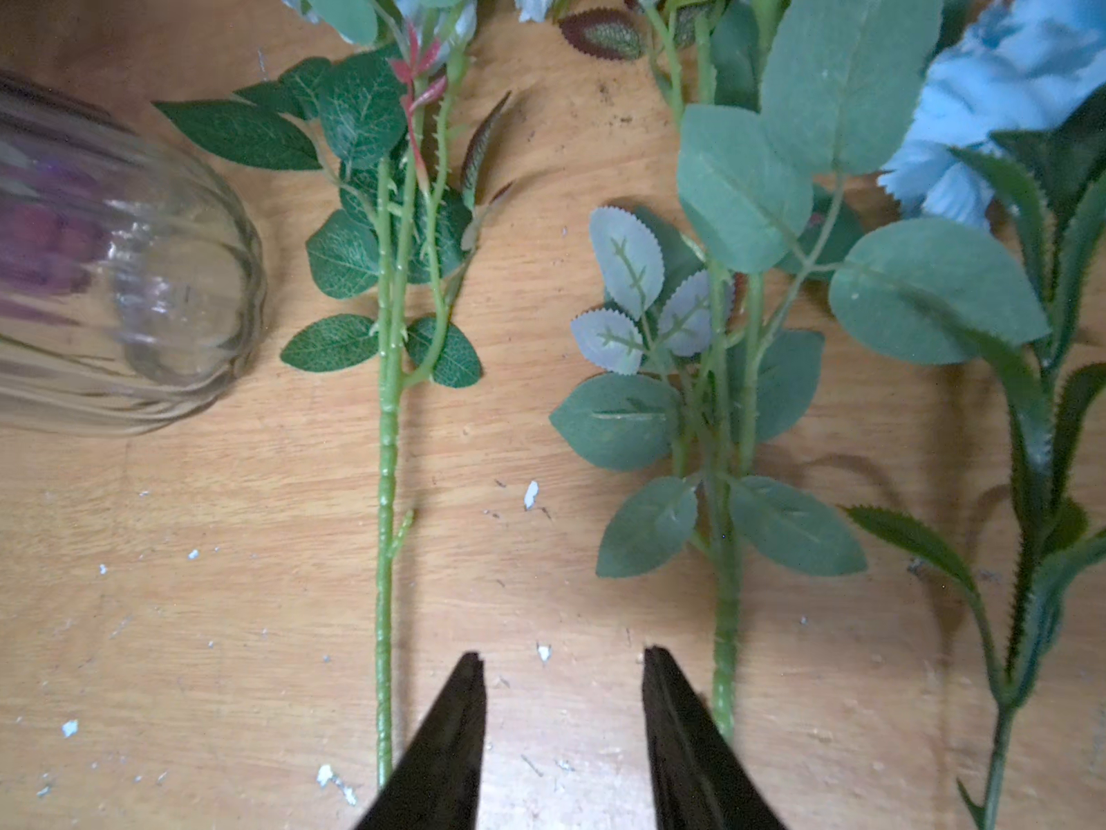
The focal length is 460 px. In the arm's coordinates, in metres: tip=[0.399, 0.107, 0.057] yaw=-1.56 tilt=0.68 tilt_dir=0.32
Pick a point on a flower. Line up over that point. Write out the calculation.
Flower: pixel (1039, 53)
Going straight down, the gripper lands at: (592, 621)
Offset right in the image ~ 0.098 m
Offset up in the image ~ 0.116 m
Image right, in the arm's axes = (cos(yaw), sin(yaw)) = (cos(-1.56), sin(-1.56)) = (0.011, -1.000)
Image up, in the arm's axes = (-sin(yaw), cos(yaw)) = (1.000, 0.011)
Move = offset right * image right + offset up * image up = 0.098 * (0.011, -1.000) + 0.116 * (1.000, 0.011) = (0.117, -0.097) m
New position = tip + move = (0.399, 0.107) + (0.117, -0.097) = (0.516, 0.010) m
Distance to move = sqrt(0.117**2 + (-0.097)**2) = 0.152 m
Lined up before moving (within 0.02 m)? 0.152 >= 0.02, so no
